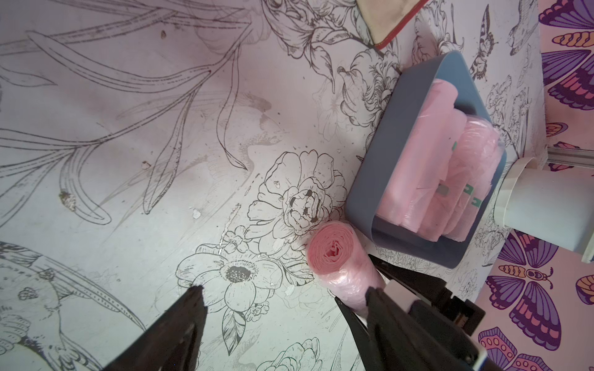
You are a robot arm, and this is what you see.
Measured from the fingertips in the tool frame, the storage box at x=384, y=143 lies 9.6 cm right, 2.7 cm up and 13.8 cm forward.
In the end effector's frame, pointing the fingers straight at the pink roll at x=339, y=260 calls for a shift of 4.4 cm right and 5.0 cm down.
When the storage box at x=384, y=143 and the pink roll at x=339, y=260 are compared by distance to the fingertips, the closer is the pink roll.
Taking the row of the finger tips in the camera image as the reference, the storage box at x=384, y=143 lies above it.
